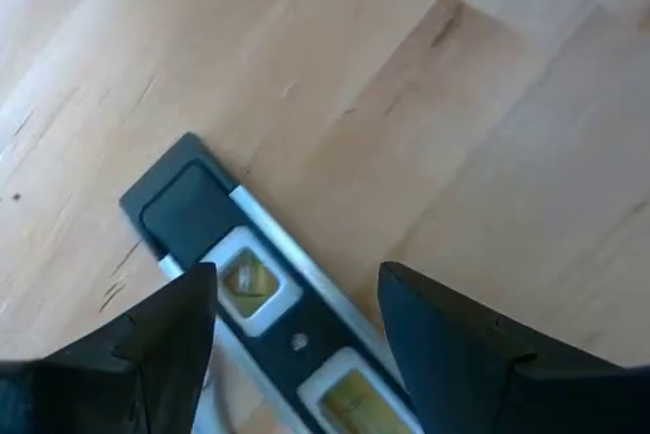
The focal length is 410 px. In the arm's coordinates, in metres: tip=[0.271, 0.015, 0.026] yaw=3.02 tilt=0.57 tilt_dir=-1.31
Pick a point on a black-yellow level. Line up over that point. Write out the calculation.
Black-yellow level: pixel (237, 270)
Where the gripper would land: (317, 281)
Offset right in the picture ≈ -0.028 m
Offset up in the picture ≈ 0.005 m
Picture right, in the arm's axes = (cos(yaw), sin(yaw)) = (cos(3.02), sin(3.02)) = (-0.993, 0.121)
Picture up, in the arm's axes = (-sin(yaw), cos(yaw)) = (-0.121, -0.993)
Move = offset right × picture right + offset up × picture up = -0.028 × (-0.993, 0.121) + 0.005 × (-0.121, -0.993) = (0.027, -0.008) m
Target = tip + move = (0.271, 0.015) + (0.027, -0.008) = (0.298, 0.007) m
Distance to move = √(0.027² + (-0.008)²) = 0.028 m
Lined up before the move (within 0.02 m)? 0.028 ≥ 0.02, so no
